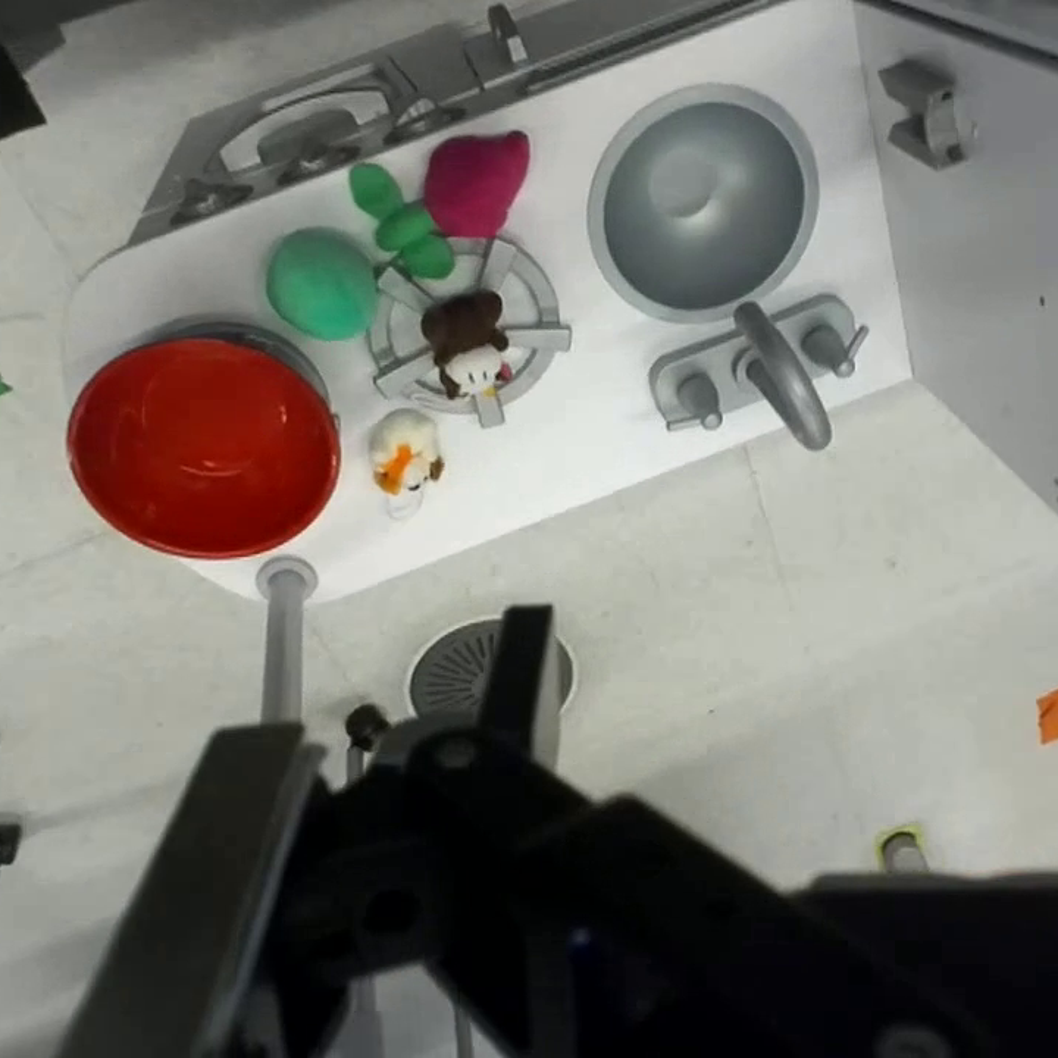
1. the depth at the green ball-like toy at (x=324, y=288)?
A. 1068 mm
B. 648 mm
B
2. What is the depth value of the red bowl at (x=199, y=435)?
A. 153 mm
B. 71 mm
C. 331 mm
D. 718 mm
D
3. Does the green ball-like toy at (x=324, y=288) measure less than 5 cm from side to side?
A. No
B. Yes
A
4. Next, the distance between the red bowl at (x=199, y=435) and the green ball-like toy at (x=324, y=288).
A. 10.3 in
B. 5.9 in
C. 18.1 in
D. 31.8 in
B
